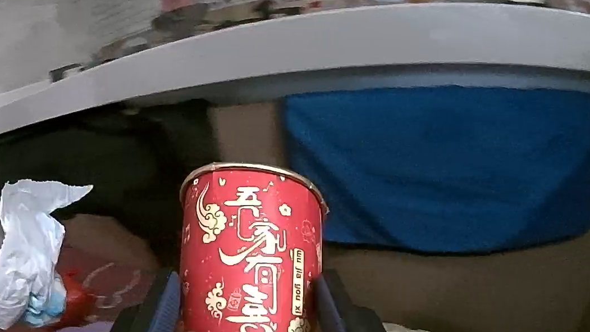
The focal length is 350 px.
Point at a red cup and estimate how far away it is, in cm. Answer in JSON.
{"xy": [250, 254], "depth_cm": 11.0}
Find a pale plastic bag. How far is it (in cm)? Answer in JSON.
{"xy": [25, 287], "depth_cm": 15.0}
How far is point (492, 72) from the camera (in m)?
0.25
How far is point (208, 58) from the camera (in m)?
0.33
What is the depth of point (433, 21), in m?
0.23
